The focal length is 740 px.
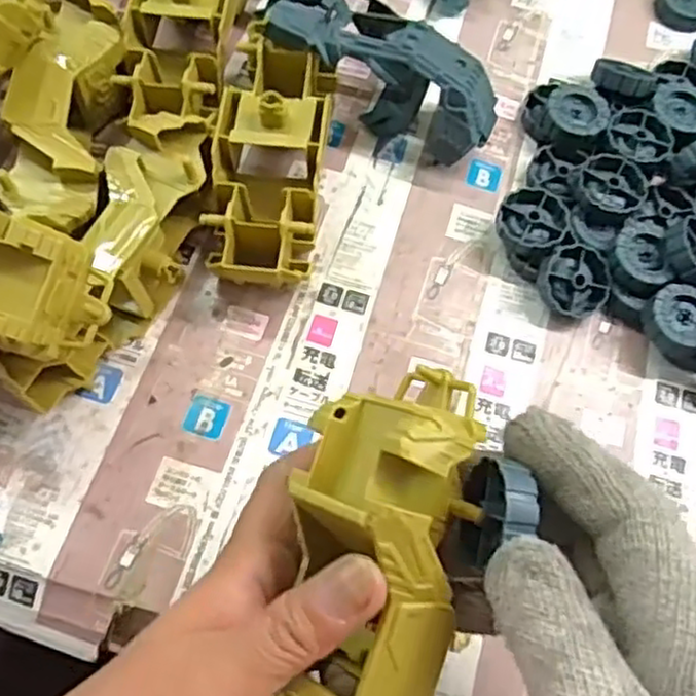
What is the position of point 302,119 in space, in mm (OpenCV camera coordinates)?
(-24, -124, 404)

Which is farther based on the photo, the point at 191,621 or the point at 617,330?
the point at 617,330

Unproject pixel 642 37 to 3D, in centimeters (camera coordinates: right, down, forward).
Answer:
(20.0, -21.1, 50.1)

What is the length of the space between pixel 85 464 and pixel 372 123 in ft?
0.841

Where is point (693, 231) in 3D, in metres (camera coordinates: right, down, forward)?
(0.191, -0.064, 0.408)

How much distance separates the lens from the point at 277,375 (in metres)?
0.390

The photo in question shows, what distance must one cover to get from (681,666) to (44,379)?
0.969 feet

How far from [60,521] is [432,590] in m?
0.202

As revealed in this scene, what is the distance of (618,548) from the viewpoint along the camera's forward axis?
23.4 cm

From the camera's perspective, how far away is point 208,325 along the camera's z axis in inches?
15.77

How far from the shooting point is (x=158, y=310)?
0.402m

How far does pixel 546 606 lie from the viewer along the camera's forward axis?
221 mm

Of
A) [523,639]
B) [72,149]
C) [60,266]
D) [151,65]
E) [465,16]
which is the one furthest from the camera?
[465,16]

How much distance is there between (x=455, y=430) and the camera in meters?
0.244

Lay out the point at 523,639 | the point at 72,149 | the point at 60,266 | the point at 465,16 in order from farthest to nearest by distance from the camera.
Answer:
the point at 465,16 → the point at 72,149 → the point at 60,266 → the point at 523,639

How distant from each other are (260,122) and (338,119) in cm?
7.4

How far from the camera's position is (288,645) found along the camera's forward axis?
23.0 centimetres

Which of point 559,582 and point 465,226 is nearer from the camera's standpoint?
point 559,582

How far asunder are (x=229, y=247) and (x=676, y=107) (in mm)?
288

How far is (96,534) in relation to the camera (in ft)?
1.170

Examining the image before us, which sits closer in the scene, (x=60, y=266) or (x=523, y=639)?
(x=523, y=639)

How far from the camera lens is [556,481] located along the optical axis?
9.80 inches

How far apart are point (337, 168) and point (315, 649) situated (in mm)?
291
